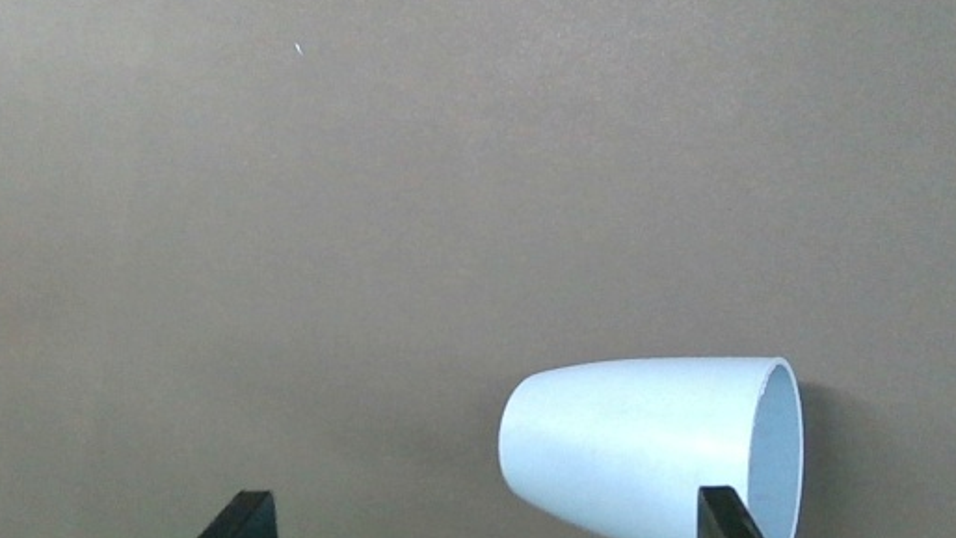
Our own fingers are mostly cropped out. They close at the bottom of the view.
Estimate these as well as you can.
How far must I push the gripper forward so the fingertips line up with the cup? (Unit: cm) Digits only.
9.4

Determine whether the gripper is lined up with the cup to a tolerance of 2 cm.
no

